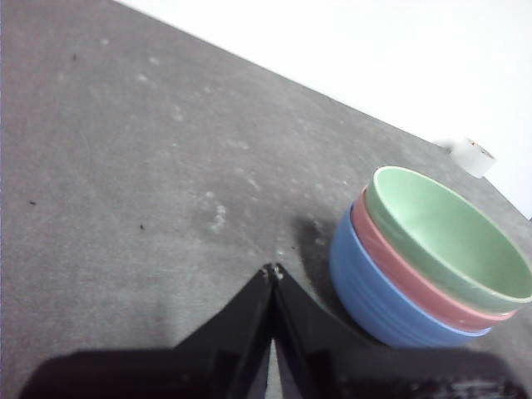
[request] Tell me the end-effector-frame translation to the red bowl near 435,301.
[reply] 0.109 m right, 0.084 m down and 0.112 m forward.
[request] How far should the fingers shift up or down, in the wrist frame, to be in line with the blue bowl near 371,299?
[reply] I'd say 0.099 m down.
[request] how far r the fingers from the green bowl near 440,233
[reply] Something like 0.307 m.
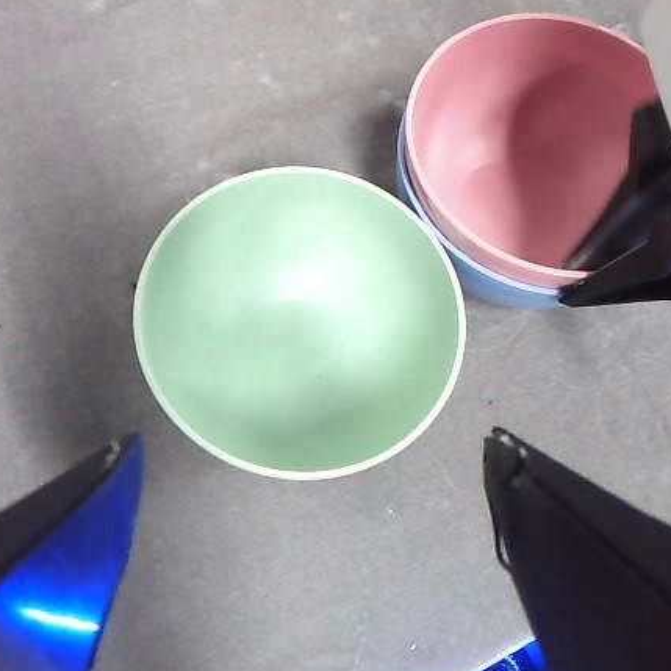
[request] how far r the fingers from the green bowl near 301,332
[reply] Something like 0.270 m.
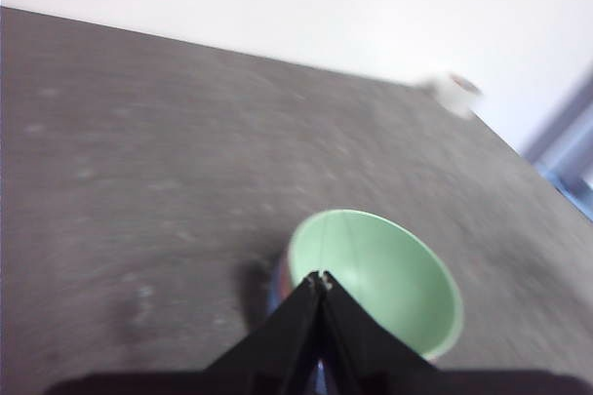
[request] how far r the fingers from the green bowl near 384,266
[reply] Something like 0.322 m.
